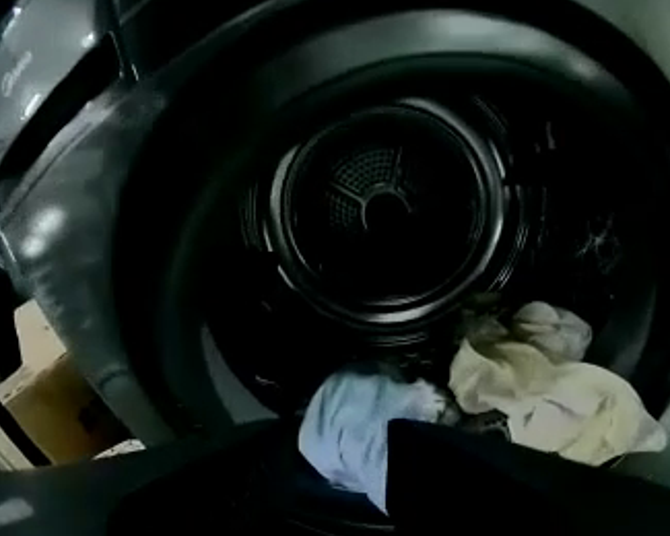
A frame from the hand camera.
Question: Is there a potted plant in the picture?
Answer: No, there is no potted plant in the picture.

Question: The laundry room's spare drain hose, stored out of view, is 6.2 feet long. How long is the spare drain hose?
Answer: 6.2 feet

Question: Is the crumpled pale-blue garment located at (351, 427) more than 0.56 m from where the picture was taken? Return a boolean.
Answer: false

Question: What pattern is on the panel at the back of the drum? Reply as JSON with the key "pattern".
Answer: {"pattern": "grid of small holes divided by spokes"}

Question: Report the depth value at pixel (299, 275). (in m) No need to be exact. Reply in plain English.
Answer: Measured from the camera, pixel (299, 275) is 0.66 m away.

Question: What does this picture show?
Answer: It shows a view into the open round drum of a dark laundry machine, with a pale-blue cloth and cream-coloured cloth near the front.

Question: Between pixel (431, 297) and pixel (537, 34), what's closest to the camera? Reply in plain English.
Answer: Of pixel (431, 297) and pixel (537, 34), the lower depth value goes to pixel (537, 34).

